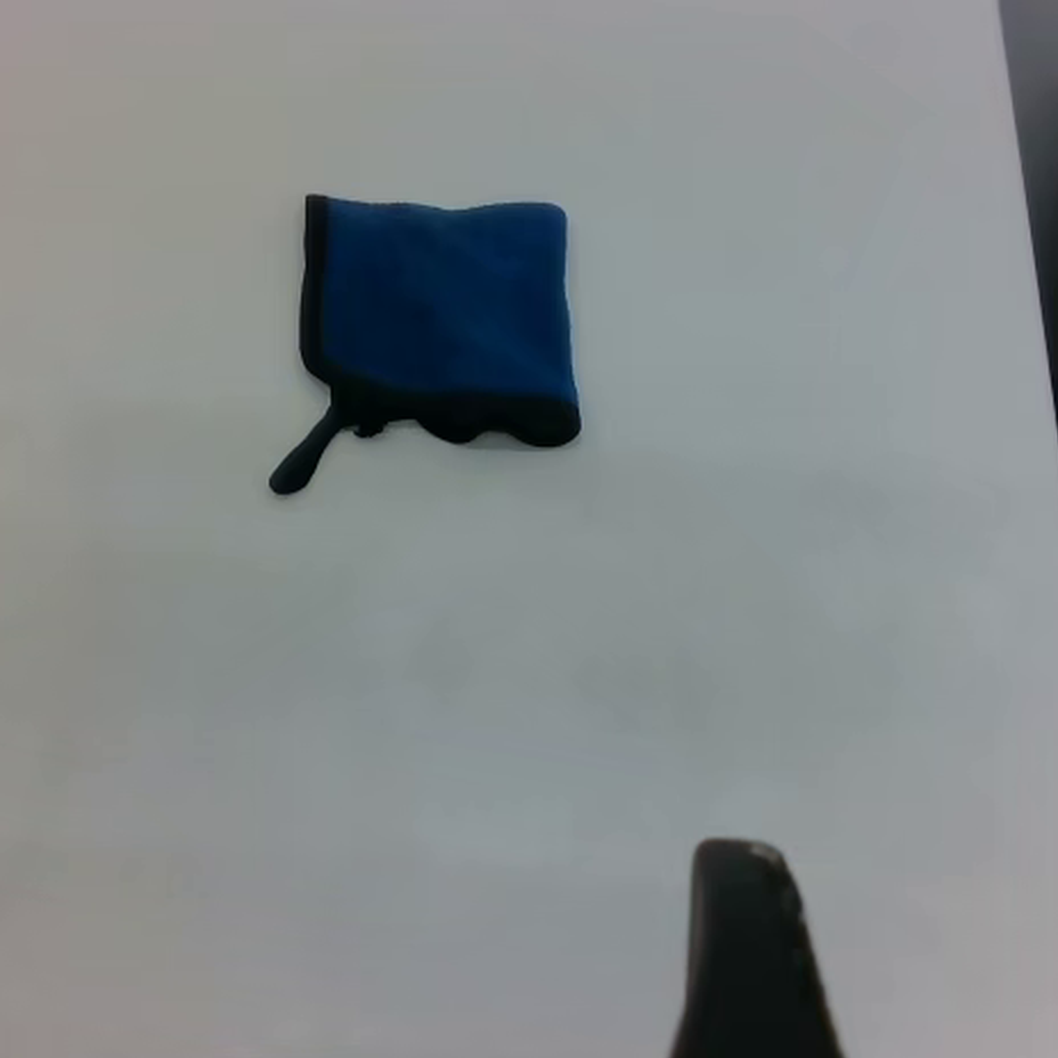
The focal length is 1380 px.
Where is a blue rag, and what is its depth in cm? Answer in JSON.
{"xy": [432, 318], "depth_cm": 57.3}
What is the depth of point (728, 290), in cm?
59.6
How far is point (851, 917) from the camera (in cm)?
48.0
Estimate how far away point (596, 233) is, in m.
0.607
